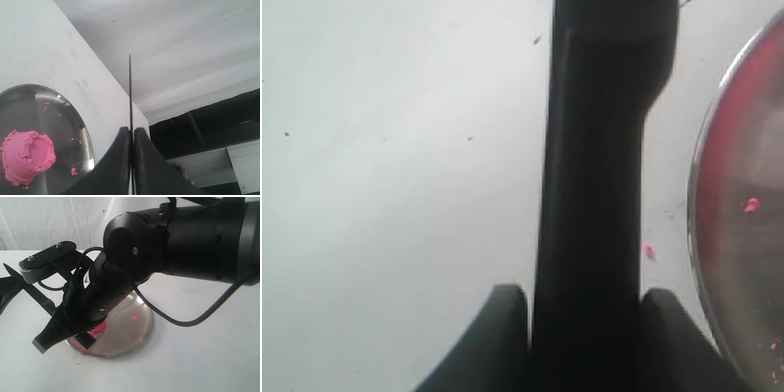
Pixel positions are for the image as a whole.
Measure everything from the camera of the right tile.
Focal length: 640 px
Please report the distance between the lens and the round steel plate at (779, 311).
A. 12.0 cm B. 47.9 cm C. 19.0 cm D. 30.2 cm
D.
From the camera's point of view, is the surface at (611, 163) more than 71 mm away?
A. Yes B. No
A.
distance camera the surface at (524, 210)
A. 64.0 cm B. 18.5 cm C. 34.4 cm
C.
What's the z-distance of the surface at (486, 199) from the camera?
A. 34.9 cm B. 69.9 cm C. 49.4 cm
A.
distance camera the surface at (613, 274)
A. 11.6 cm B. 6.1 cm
A.
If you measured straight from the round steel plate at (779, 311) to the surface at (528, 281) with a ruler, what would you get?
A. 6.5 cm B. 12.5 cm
B.
